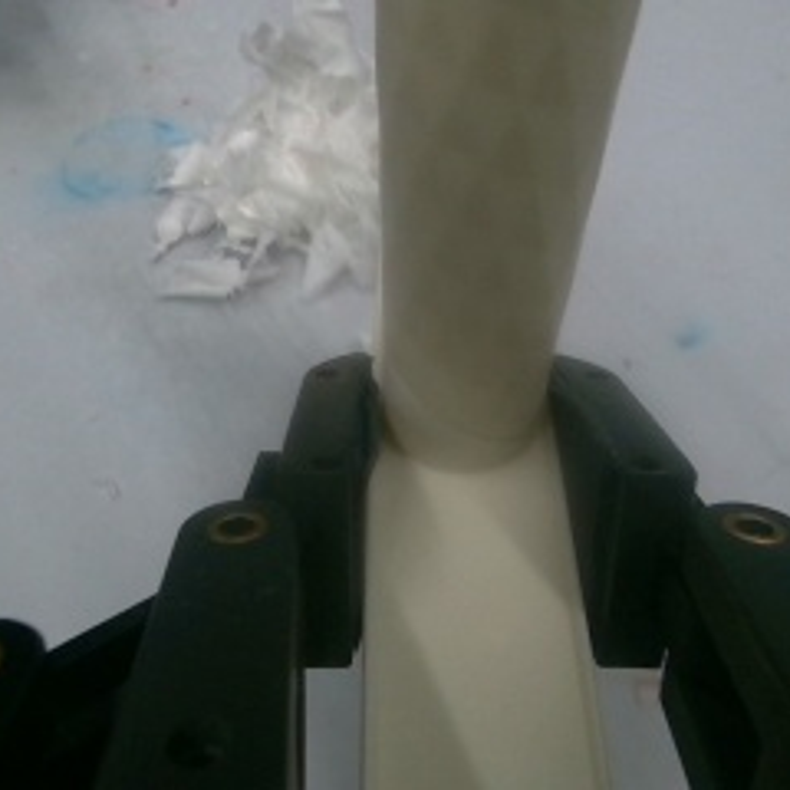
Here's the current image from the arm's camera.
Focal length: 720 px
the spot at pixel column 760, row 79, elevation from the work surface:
0 centimetres.
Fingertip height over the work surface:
8 centimetres.
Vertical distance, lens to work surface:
19 centimetres.
